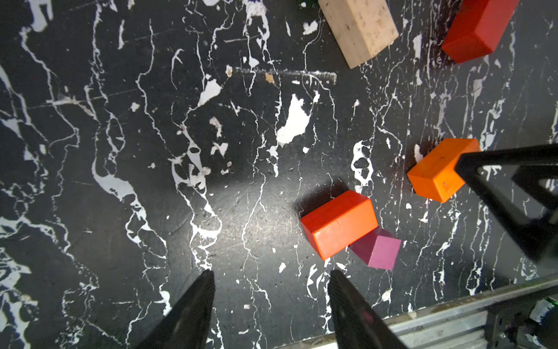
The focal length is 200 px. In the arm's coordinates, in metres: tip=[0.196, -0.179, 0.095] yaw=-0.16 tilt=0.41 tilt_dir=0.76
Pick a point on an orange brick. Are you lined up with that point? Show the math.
Orange brick: at (436, 182)
Spot straight below the gripper: (250, 216)
Error right in the image ≈ 0.171 m
Error up in the image ≈ 0.027 m
Image right, in the arm's axes = (cos(yaw), sin(yaw)) = (cos(-0.16), sin(-0.16)) = (0.987, -0.159)
Image up, in the arm's axes = (-sin(yaw), cos(yaw)) = (0.159, 0.987)
Move = error right × image right + error up × image up = 0.171 × (0.987, -0.159) + 0.027 × (0.159, 0.987) = (0.173, -0.001) m
New position = tip + move = (0.196, -0.179) + (0.173, -0.001) = (0.369, -0.180) m
Length of the move = √(0.173² + (-0.001)²) = 0.173 m
Lined up (within 0.02 m)? 0.173 ≥ 0.02, so no
